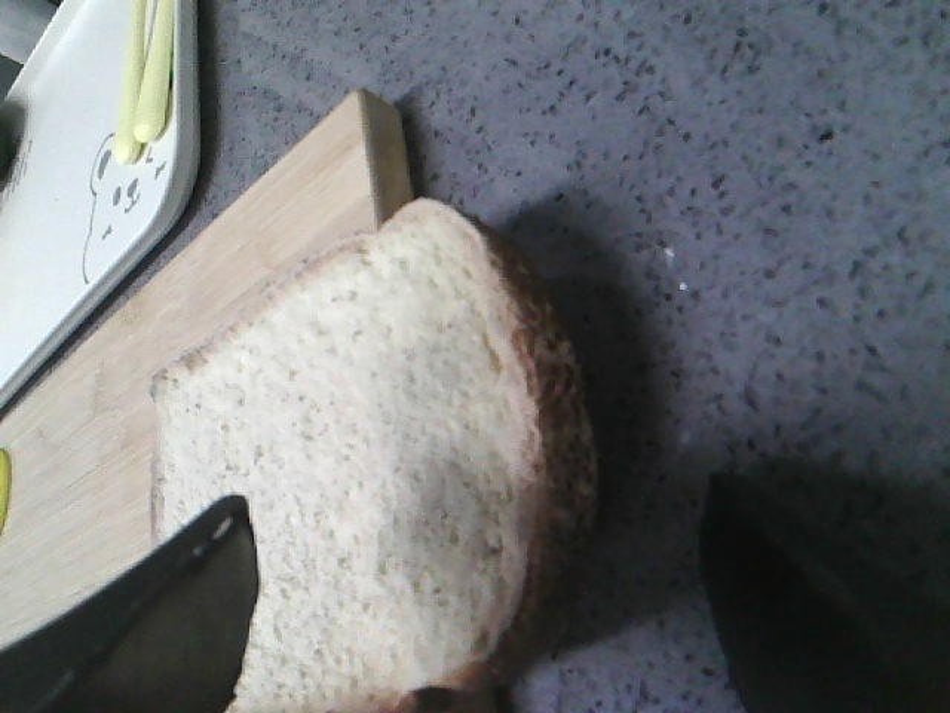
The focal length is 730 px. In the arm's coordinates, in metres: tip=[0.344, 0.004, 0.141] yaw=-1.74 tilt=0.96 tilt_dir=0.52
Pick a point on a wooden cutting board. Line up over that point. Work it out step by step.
Wooden cutting board: at (77, 437)
Going straight down, the gripper lands at: (520, 541)
Error right in the image ≈ -0.244 m
Error up in the image ≈ 0.054 m
Image right, in the arm's axes = (cos(yaw), sin(yaw)) = (cos(-1.74), sin(-1.74)) = (-0.168, -0.986)
Image up, in the arm's axes = (-sin(yaw), cos(yaw)) = (0.986, -0.168)
Move = error right × image right + error up × image up = -0.244 × (-0.168, -0.986) + 0.054 × (0.986, -0.168) = (0.094, 0.232) m
Target = tip + move = (0.344, 0.004) + (0.094, 0.232) = (0.438, 0.236) m
Length of the move = √(0.094² + 0.232²) = 0.250 m
Lined up already (within 0.02 m)? 0.250 ≥ 0.02, so no
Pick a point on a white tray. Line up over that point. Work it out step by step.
White tray: at (83, 216)
Going straight down, the gripper lands at: (520, 541)
Error right in the image ≈ -0.319 m
Error up in the image ≈ 0.189 m
Image right, in the arm's axes = (cos(yaw), sin(yaw)) = (cos(-1.74), sin(-1.74)) = (-0.168, -0.986)
Image up, in the arm's axes = (-sin(yaw), cos(yaw)) = (0.986, -0.168)
Move = error right × image right + error up × image up = -0.319 × (-0.168, -0.986) + 0.189 × (0.986, -0.168) = (0.240, 0.283) m
Target = tip + move = (0.344, 0.004) + (0.240, 0.283) = (0.584, 0.287) m
Length of the move = √(0.240² + 0.283²) = 0.371 m
Lined up already (within 0.02 m)? 0.371 ≥ 0.02, so no
